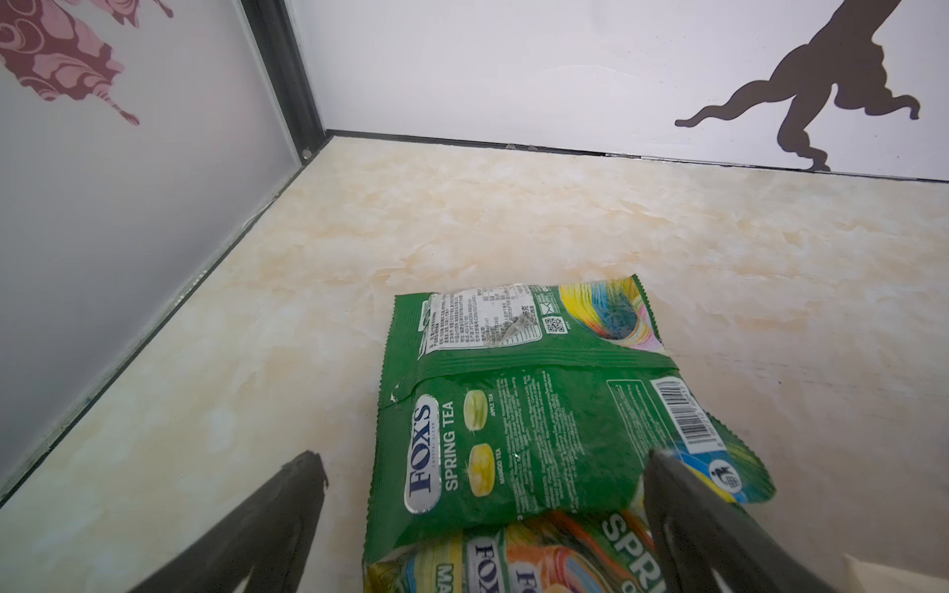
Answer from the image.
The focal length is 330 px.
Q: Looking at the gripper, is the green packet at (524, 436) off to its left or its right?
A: right
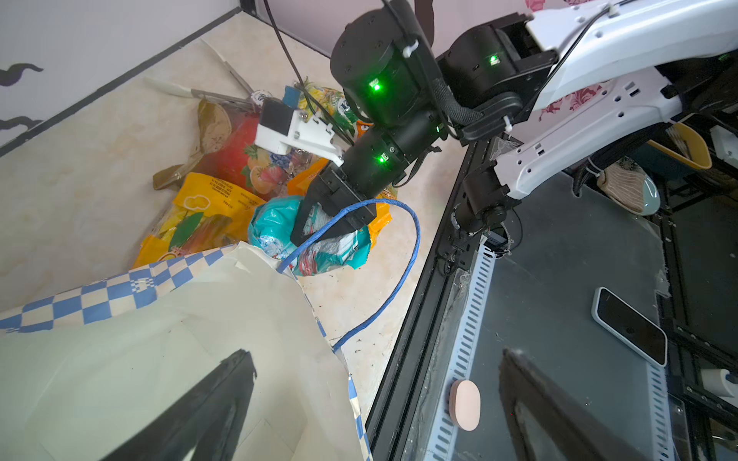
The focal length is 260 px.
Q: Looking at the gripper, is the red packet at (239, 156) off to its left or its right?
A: left
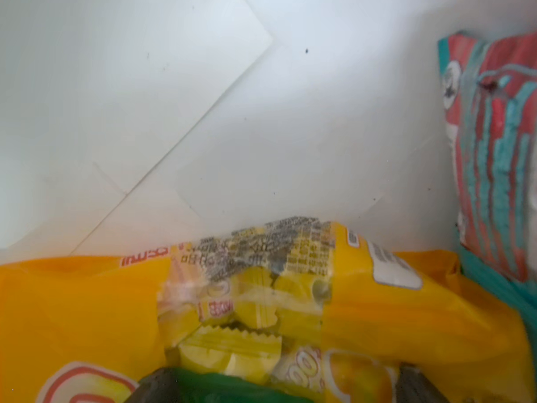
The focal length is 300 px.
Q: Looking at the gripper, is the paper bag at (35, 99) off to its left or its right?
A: left
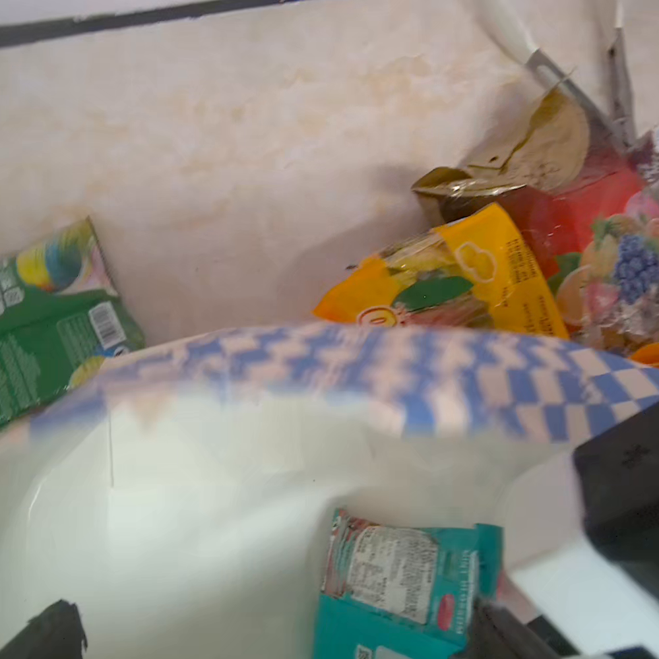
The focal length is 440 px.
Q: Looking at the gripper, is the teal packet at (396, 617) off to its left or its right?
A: right
